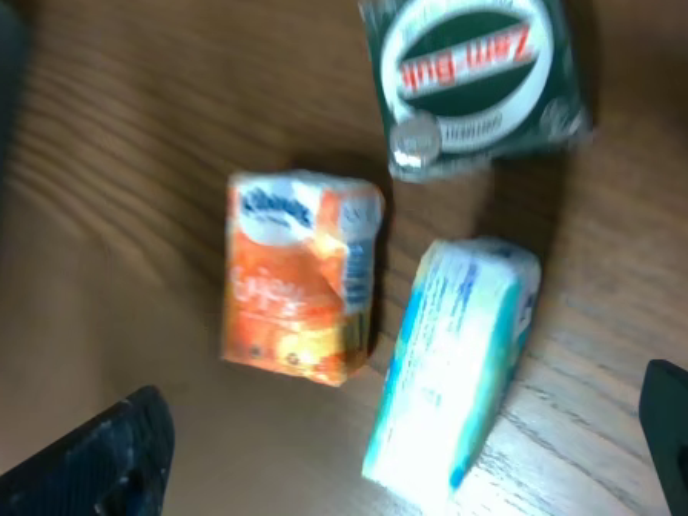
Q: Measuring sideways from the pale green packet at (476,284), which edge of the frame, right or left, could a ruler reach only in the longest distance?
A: Left
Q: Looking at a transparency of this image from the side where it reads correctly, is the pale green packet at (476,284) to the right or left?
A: Right
